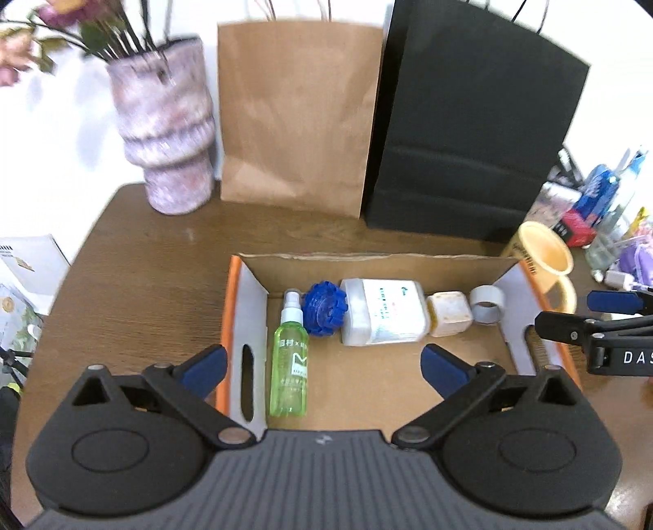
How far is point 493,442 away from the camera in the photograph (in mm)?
51

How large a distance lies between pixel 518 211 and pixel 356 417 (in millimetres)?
375

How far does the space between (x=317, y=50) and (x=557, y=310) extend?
1.446 feet

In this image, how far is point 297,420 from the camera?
0.832 feet

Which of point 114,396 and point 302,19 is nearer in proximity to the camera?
point 114,396

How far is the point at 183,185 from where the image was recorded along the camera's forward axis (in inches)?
14.96

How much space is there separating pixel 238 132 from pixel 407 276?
0.290m

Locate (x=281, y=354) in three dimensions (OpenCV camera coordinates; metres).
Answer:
(-0.039, 0.074, 0.263)

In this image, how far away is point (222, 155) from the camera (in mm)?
427

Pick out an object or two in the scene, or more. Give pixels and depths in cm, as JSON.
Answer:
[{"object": "cream plug adapter", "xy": [449, 314], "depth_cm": 30.5}, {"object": "green spray bottle", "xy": [289, 359], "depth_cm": 26.0}, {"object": "open cardboard box", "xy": [367, 261], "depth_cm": 30.6}, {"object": "white bottle", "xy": [382, 312], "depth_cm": 28.5}, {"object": "blue ridged cap", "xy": [325, 308], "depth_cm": 29.2}, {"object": "grey tape roll", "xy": [488, 308], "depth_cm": 32.1}]

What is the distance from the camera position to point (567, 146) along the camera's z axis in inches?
15.81

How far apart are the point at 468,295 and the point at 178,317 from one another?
0.349 metres

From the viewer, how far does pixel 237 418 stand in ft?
0.661

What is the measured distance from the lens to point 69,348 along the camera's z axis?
0.850 ft

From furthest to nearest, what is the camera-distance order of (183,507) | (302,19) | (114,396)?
(302,19)
(114,396)
(183,507)

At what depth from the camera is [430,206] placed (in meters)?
0.396

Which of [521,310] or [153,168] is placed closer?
[521,310]

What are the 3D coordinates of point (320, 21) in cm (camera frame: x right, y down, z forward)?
(-0.6, -28.4, 25.8)
